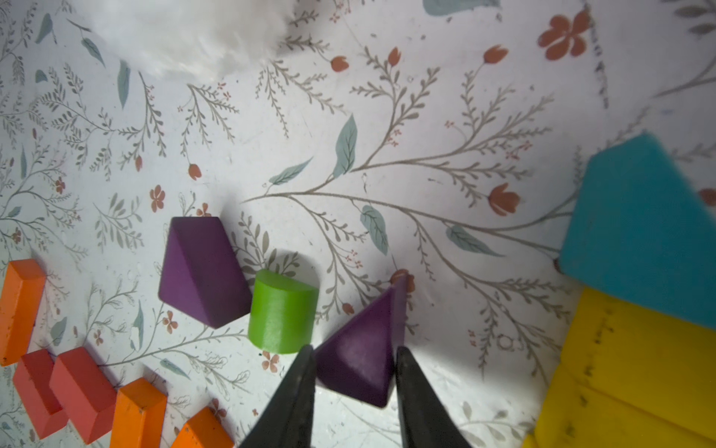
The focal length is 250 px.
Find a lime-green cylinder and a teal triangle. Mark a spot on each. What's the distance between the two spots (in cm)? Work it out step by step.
Lime-green cylinder: pixel (282, 310), depth ≈ 12.0 cm
Teal triangle: pixel (640, 229), depth ≈ 6.5 cm
Gap in the image plane ≈ 11.6 cm
Depth gap = 12.0 - 6.5 = 5.5 cm
Straight-line distance = sqrt(gap in the image plane^2 + depth gap^2) = sqrt(11.6^2 + 5.5^2) = 12.8 cm
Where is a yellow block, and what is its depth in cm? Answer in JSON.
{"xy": [627, 368], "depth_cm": 7.7}
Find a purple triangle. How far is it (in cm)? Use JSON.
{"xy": [360, 341], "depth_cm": 9.6}
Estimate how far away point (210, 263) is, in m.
0.133
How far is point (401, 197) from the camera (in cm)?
11.6
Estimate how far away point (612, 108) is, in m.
0.089
